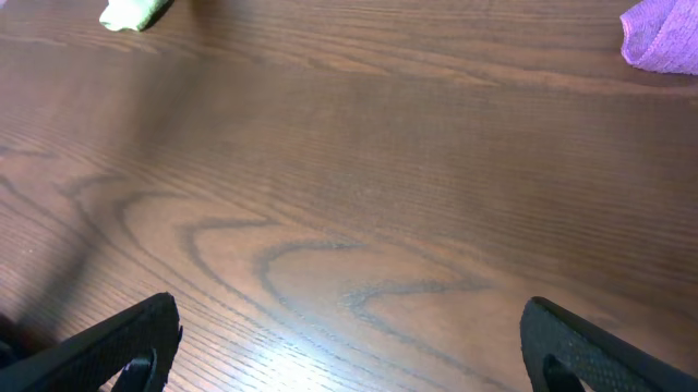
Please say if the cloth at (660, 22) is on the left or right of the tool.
right
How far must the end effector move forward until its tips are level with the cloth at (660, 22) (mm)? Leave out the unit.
231
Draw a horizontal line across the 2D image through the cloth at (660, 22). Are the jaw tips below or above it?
below
